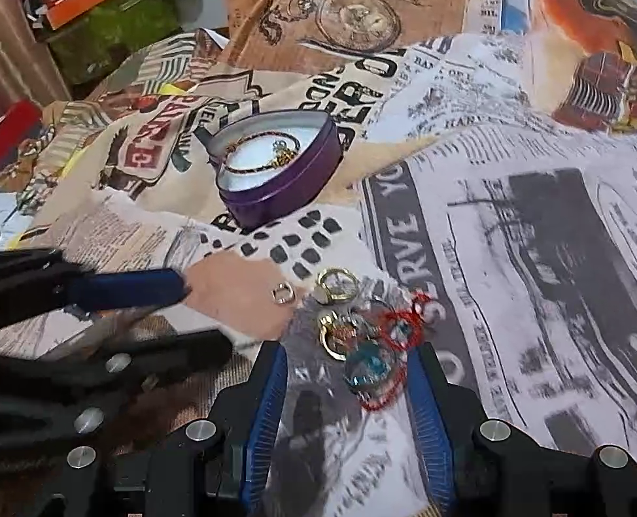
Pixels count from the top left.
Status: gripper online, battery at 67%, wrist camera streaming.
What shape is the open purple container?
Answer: Heart-shaped
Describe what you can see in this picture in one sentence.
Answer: Black gripper fingers with blue pads reach toward a small pile of rings and other jewellery on a newspaper-print cloth, with an open purple container holding a bracelet-like piece behind it.
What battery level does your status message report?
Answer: 67%
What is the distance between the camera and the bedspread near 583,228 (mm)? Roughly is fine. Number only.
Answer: 192
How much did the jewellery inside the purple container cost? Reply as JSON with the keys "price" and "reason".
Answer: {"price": null, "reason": "The price can't be told from the photo."}
